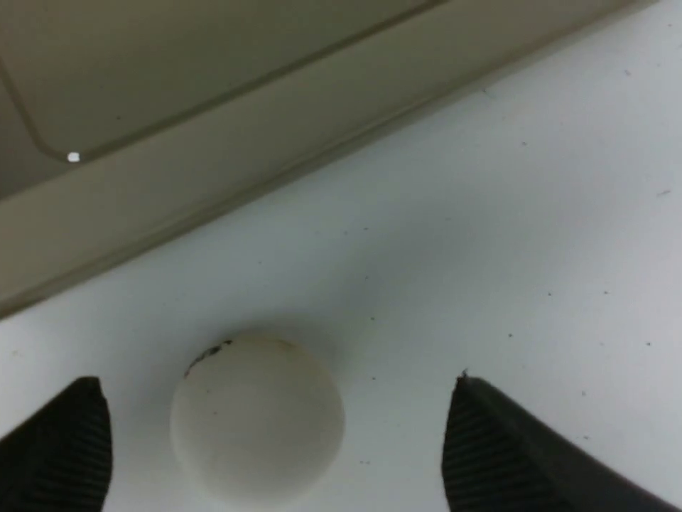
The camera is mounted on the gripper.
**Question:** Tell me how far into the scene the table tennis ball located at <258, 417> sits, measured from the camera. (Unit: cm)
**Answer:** 16cm.

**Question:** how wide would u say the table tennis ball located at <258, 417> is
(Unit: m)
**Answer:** 0.04m.

